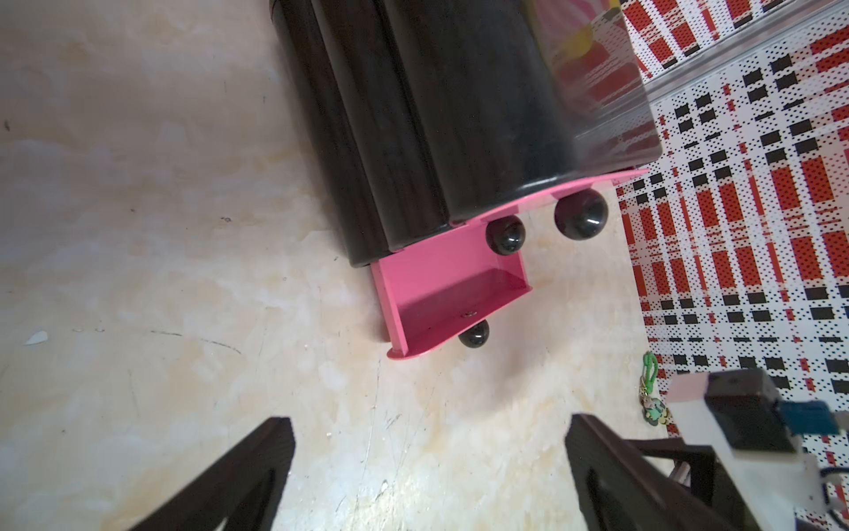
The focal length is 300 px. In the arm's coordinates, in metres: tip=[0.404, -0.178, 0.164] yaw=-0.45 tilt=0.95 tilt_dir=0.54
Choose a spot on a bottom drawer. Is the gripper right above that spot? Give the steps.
Bottom drawer: pixel (441, 285)
Going straight down, the gripper lands at: (300, 389)
Gap right in the picture ≈ 0.114 m
Gap up in the picture ≈ 0.081 m
Picture right, in the arm's axes = (cos(yaw), sin(yaw)) = (cos(-0.45), sin(-0.45)) = (0.900, -0.435)
Picture up, in the arm's axes = (-sin(yaw), cos(yaw)) = (0.435, 0.900)
Move = gap right × picture right + gap up × picture up = 0.114 × (0.900, -0.435) + 0.081 × (0.435, 0.900) = (0.138, 0.023) m
Target = tip + move = (0.404, -0.178) + (0.138, 0.023) = (0.542, -0.155) m
Length of the move = √(0.138² + 0.023²) = 0.140 m
Lined up (within 0.02 m)? 0.140 ≥ 0.02, so no
